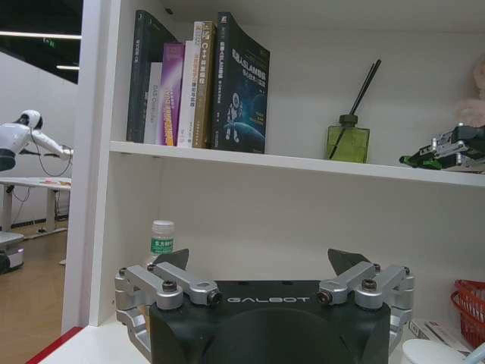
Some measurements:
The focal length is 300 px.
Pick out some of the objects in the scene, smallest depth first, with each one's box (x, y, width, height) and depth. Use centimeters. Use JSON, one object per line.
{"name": "book", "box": [192, 21, 24, 127], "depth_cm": 53.2}
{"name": "white plastic bottle", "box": [146, 220, 28, 46], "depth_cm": 53.7}
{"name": "book", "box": [177, 41, 22, 107], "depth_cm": 54.6}
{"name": "book", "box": [156, 42, 29, 104], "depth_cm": 55.7}
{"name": "book", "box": [127, 10, 50, 133], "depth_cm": 56.6}
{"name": "book", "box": [143, 62, 19, 82], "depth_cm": 57.8}
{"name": "book", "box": [211, 12, 59, 141], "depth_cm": 59.0}
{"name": "green glass diffuser bottle", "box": [325, 59, 56, 104], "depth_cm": 64.5}

